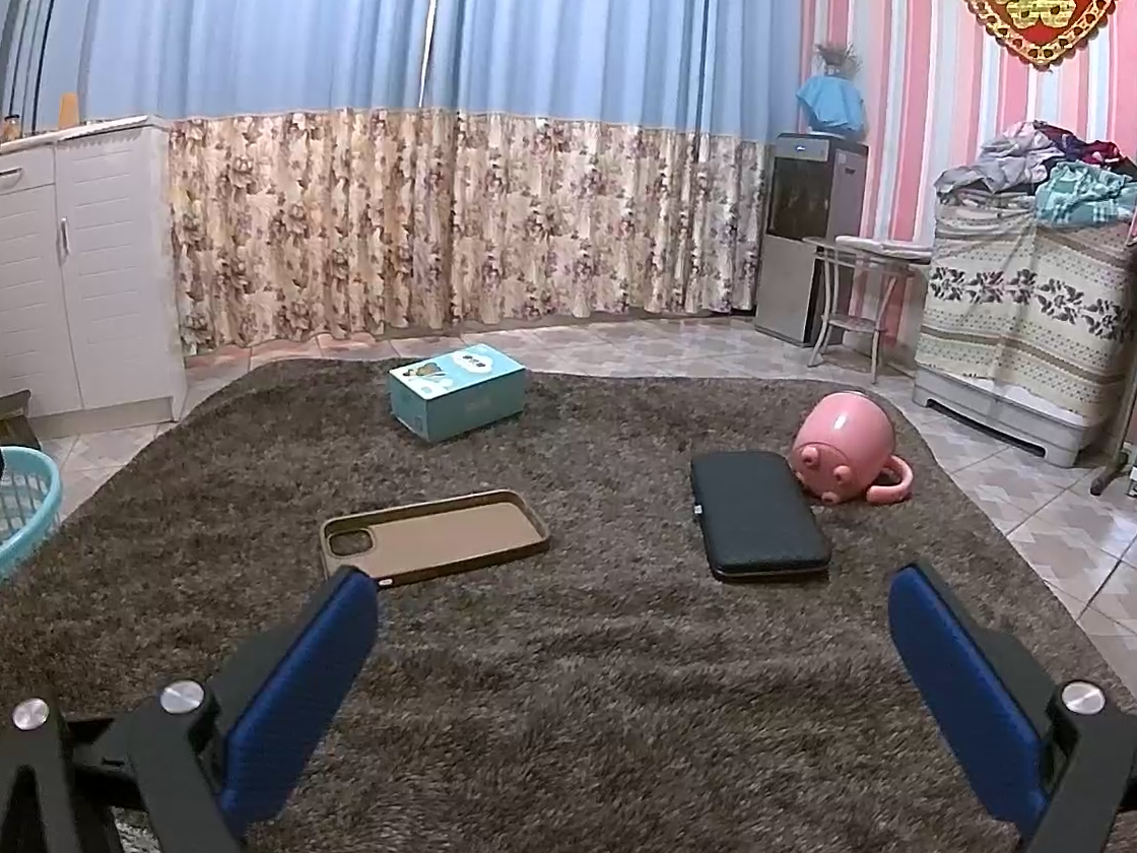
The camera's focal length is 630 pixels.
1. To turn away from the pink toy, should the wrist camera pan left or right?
left
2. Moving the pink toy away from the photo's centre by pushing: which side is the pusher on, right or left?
left
